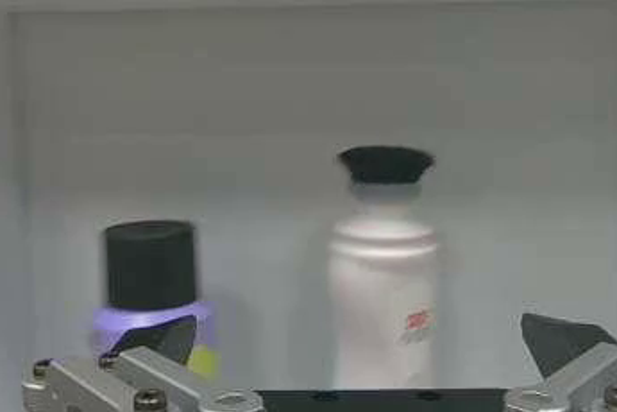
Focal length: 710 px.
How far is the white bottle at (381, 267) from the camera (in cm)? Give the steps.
Real size ≈ 3.7 cm
Opposite edges: (329, 267), (437, 267)
Size in the image = 437 − 329 = 108 px
Distance from the camera = focal length × real size / size in the image = 710 × 3.7 / 108 = 24.3 cm
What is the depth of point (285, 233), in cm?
28.7
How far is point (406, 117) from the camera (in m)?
0.281
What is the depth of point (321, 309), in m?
0.290
